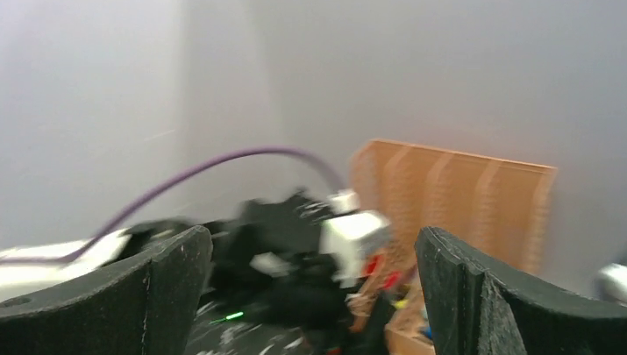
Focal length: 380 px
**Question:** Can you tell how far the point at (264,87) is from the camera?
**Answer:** 102.4 cm

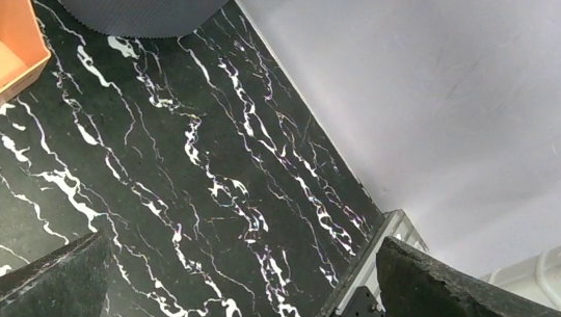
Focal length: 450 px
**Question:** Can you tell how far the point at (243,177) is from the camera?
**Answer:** 57.3 cm

